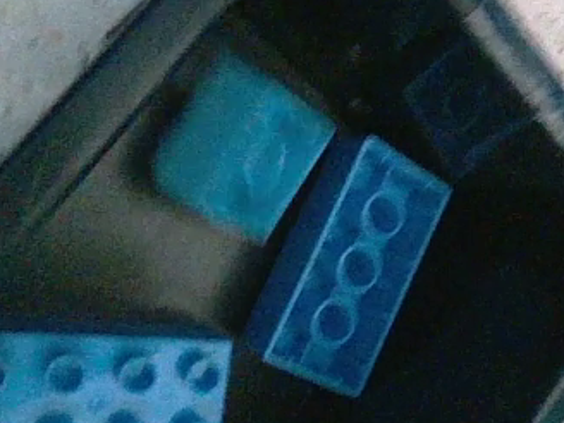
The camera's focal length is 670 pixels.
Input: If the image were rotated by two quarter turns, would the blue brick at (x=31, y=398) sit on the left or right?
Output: right
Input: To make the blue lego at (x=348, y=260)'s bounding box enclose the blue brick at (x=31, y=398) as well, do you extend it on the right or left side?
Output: left
